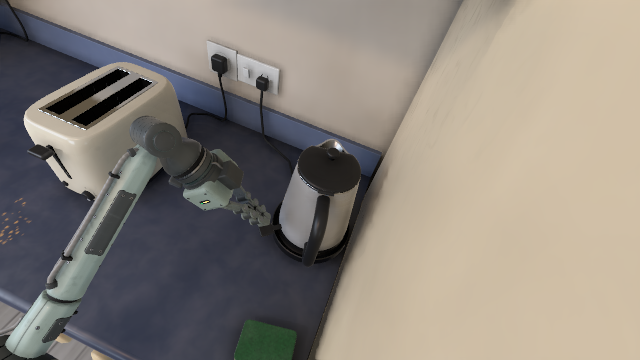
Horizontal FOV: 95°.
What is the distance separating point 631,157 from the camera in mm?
71

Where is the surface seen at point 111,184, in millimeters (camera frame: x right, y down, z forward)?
(-264, 6, 372)

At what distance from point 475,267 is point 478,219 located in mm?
24

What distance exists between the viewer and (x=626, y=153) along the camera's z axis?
7.3cm

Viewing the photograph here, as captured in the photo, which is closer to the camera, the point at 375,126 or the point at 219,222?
the point at 219,222

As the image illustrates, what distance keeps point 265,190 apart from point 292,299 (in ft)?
0.905

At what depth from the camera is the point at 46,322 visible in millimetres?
351

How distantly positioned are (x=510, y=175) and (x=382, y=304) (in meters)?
0.151

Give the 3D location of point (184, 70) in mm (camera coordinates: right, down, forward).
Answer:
(-381, -308, 826)

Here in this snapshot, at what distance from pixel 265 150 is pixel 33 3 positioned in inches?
31.62

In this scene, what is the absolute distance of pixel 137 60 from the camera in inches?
33.13

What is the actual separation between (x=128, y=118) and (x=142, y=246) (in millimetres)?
256

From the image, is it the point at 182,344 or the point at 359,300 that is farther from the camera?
the point at 182,344

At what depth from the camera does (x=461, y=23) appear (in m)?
0.414

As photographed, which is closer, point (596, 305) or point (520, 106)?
point (596, 305)

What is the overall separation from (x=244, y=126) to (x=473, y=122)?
765 millimetres

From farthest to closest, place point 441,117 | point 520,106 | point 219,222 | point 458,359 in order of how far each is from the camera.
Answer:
point 219,222
point 441,117
point 520,106
point 458,359

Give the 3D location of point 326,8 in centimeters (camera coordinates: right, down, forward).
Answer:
(1.3, -34.0, 58.2)

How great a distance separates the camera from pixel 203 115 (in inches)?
34.36

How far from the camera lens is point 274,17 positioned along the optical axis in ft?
2.071

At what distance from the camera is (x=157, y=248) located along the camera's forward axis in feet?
1.972

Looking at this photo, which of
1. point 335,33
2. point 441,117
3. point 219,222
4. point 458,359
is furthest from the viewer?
point 219,222

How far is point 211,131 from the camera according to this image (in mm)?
837
